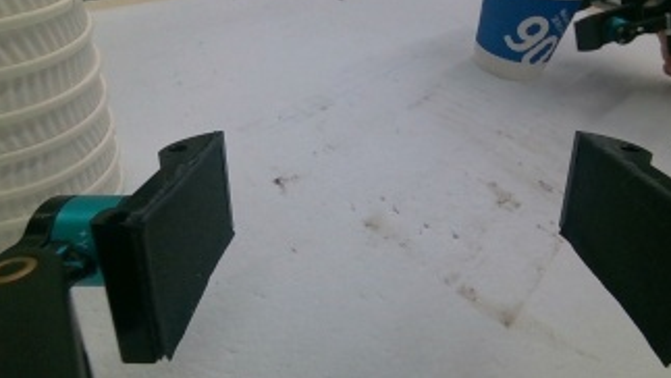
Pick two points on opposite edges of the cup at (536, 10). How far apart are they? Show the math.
Actual span ≈ 6.3 cm
Opposite edges: (482, 1), (570, 17)
Span in pixels = √((570 - 482)² + (17 - 1)²) = 89 px
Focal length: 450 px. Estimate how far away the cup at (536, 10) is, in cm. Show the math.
Distance = focal length · actual span / span in pixels = 450 · 6.3 / 89 = 31.9 cm
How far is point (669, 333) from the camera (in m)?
0.073
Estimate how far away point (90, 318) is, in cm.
15.3
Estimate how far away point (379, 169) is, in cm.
24.2
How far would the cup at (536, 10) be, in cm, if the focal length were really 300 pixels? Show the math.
Distance = focal length · actual span / span in pixels = 300 · 6.3 / 89 = 21.2 cm
